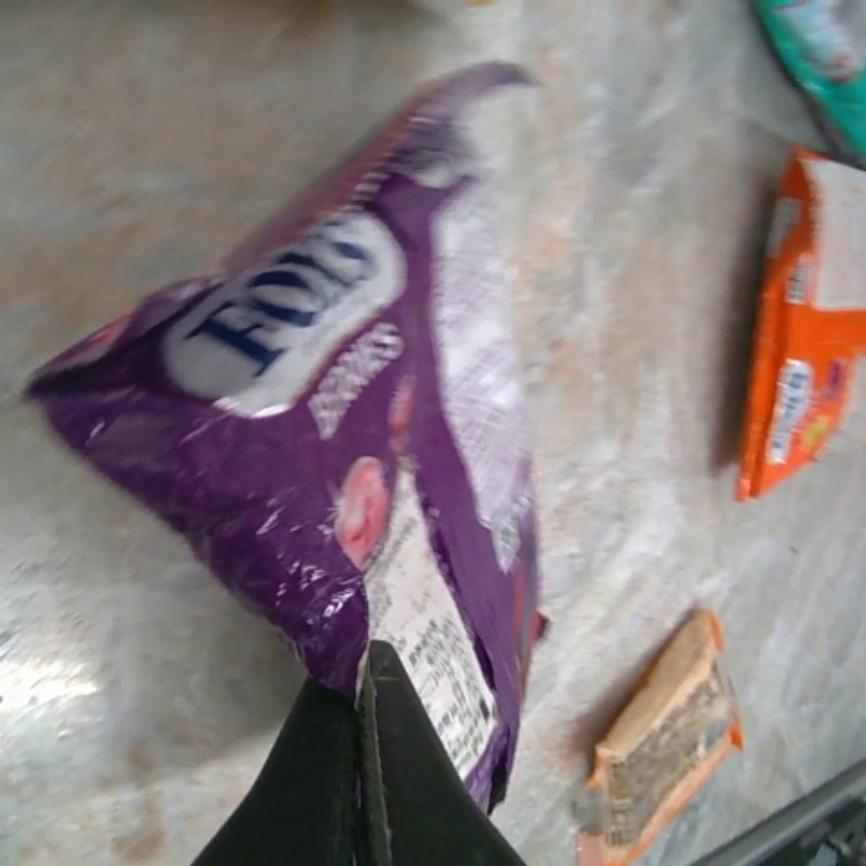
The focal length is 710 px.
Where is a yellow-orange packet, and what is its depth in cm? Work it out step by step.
Pixel: (836, 316)
Edge pixels: (817, 456), (856, 170)
Size in the image = √((856 − 817)² + (456 − 170)²) = 289 px
Physical size ≈ 11.7 cm
Depth = focal length × physical size ÷ size in the image = 710 × 11.7 ÷ 289 = 28.7 cm
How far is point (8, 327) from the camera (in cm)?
12.4
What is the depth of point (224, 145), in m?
0.142
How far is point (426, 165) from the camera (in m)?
0.110
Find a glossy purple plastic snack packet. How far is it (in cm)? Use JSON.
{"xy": [309, 405], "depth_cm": 8.3}
